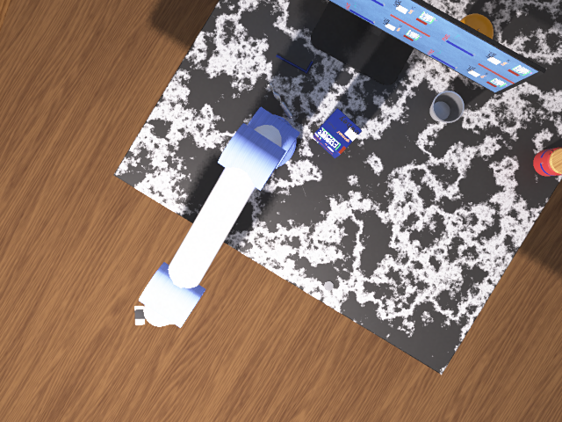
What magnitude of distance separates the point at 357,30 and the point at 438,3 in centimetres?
19.5

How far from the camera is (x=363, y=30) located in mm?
2288

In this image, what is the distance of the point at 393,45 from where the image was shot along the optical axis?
2289mm

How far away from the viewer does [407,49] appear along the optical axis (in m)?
2.289

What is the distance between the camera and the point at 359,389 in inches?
119.39

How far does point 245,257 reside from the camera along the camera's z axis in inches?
119.16

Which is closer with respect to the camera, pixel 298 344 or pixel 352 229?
pixel 352 229

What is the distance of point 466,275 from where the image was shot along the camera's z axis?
7.567 feet

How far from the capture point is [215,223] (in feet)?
6.428

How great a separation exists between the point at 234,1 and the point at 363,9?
370 millimetres

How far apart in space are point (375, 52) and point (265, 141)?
473 millimetres

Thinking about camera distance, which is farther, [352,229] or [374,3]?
[352,229]

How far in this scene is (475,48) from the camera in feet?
6.145

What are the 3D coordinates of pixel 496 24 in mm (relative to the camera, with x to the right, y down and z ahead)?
(491, -425, 2298)

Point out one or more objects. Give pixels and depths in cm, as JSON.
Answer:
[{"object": "box", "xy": [336, 134], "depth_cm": 208.5}]

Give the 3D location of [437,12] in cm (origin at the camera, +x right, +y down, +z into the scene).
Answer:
(27.6, -34.9, 177.8)

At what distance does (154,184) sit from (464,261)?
730mm

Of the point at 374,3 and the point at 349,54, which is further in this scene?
the point at 349,54
